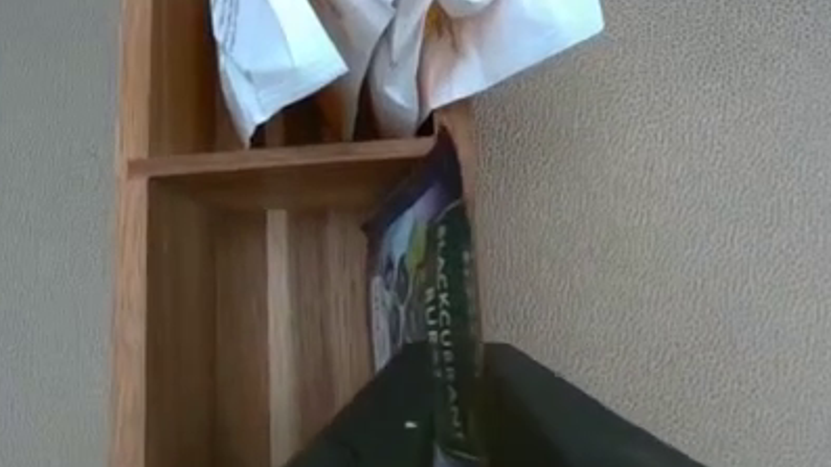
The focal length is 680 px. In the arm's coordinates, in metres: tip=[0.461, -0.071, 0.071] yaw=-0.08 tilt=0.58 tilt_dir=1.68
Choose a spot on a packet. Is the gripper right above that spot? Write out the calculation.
Packet: pixel (281, 61)
Spot straight below the gripper: (472, 383)
Offset right in the picture ≈ -0.033 m
Offset up in the picture ≈ 0.057 m
Picture right, in the arm's axes = (cos(yaw), sin(yaw)) = (cos(-0.08), sin(-0.08)) = (0.997, -0.080)
Picture up, in the arm's axes = (-sin(yaw), cos(yaw)) = (0.080, 0.997)
Move = offset right × picture right + offset up × picture up = -0.033 × (0.997, -0.080) + 0.057 × (0.080, 0.997) = (-0.028, 0.059) m
Target = tip + move = (0.461, -0.071) + (-0.028, 0.059) = (0.433, -0.012) m
Distance to move = √((-0.028)² + 0.059²) = 0.065 m
Lined up (within 0.02 m)? 0.065 ≥ 0.02, so no
